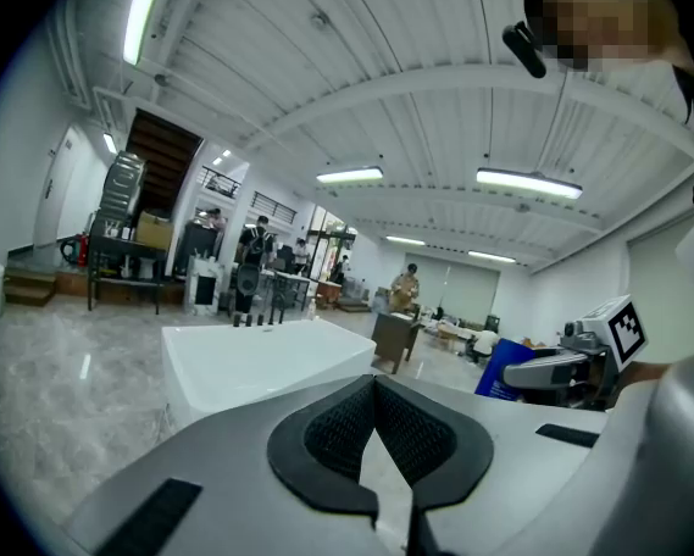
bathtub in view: yes
